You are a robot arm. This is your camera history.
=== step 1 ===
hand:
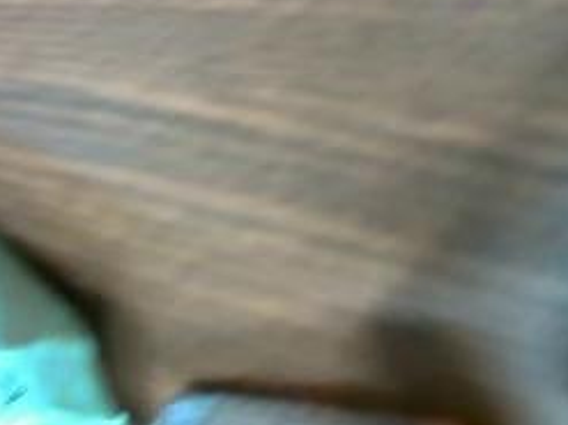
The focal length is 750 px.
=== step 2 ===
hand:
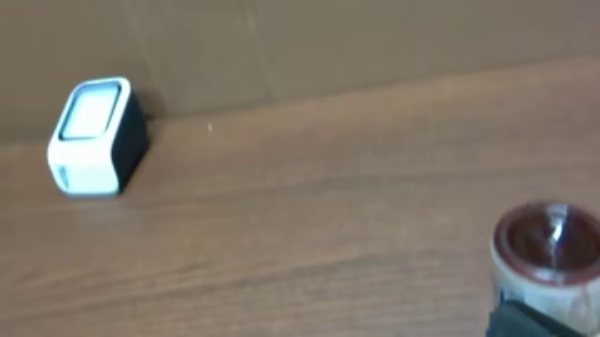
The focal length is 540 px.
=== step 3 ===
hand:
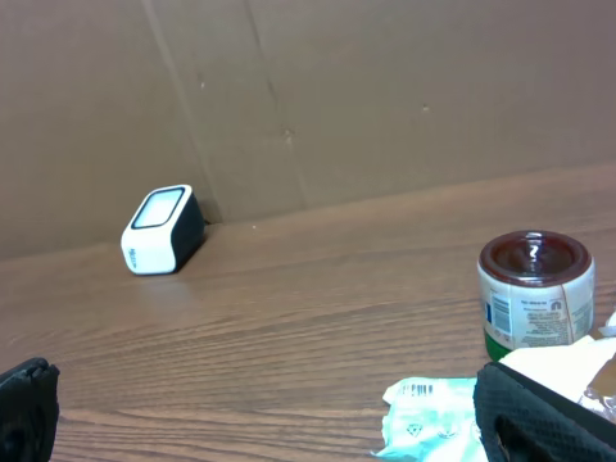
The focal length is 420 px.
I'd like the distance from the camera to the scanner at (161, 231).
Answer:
Roughly 56.0 cm
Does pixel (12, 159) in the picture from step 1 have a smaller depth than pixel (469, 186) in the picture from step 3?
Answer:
Yes
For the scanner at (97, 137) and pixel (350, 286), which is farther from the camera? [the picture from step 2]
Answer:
The scanner at (97, 137)
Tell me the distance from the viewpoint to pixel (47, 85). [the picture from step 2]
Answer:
Roughly 70.8 cm
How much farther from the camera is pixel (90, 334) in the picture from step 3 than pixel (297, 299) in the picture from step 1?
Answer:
36.8 cm
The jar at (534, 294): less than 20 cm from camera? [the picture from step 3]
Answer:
No
